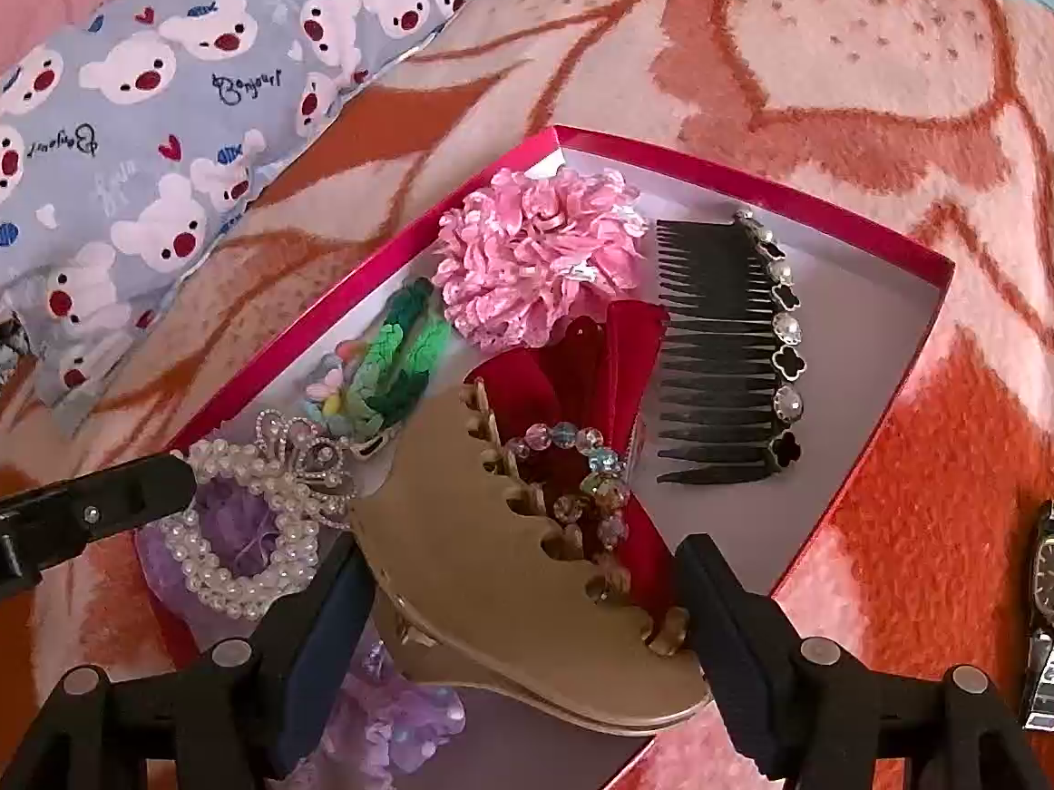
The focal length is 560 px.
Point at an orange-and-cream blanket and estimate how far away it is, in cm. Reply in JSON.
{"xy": [964, 156], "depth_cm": 20.5}
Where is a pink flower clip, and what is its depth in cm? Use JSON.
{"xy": [542, 265], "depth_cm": 20.1}
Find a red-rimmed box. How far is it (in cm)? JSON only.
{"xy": [855, 229], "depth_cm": 18.2}
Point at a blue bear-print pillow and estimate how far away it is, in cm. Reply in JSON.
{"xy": [166, 111], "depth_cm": 29.3}
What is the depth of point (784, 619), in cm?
8.3
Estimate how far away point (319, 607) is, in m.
0.087
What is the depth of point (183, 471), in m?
0.160
